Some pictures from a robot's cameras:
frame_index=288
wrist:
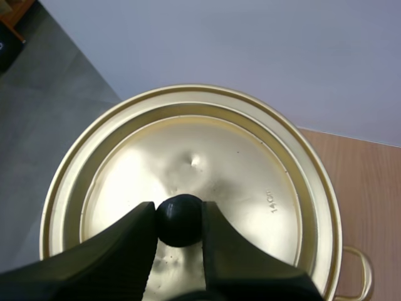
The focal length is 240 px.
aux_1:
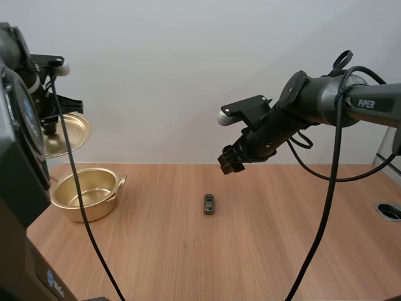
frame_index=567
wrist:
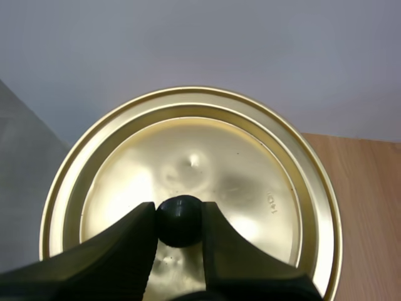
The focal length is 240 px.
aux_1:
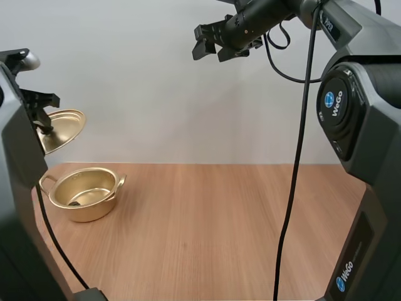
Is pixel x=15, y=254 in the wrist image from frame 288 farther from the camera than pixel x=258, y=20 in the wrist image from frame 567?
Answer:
Yes
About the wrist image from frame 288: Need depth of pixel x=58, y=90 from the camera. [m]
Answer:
Approx. 1.499 metres
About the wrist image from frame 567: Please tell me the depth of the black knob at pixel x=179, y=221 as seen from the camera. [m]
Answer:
Approx. 0.116 metres
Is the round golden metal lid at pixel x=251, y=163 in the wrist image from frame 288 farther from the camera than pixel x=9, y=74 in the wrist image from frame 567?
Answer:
No
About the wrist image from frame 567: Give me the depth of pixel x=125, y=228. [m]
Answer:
Approx. 0.090 metres
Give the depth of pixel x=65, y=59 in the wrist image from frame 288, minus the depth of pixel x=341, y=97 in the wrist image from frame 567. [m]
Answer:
1.263 metres
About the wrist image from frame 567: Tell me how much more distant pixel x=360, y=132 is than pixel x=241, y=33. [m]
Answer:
Approx. 0.181 metres
